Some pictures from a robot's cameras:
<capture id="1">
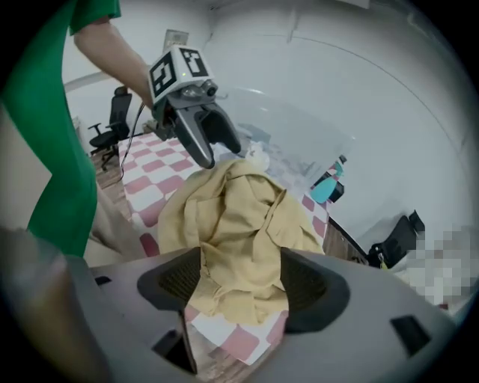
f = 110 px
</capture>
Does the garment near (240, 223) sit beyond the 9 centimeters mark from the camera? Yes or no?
Yes.

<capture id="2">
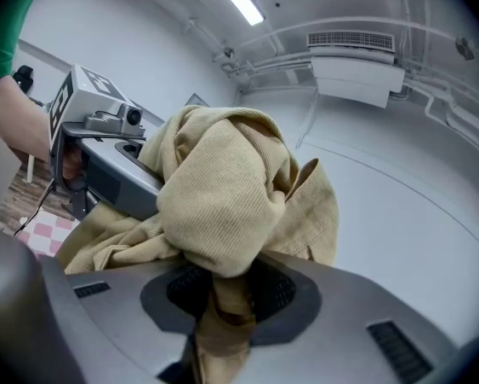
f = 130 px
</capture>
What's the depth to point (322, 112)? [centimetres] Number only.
142.5

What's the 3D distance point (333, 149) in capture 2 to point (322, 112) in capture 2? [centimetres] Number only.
62.1

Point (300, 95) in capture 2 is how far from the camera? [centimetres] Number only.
166.8

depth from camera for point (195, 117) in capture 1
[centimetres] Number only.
13.9

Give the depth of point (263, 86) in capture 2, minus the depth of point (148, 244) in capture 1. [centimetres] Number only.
189.1

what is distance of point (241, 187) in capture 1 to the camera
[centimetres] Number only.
17.2

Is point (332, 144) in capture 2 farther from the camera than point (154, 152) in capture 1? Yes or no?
Yes.

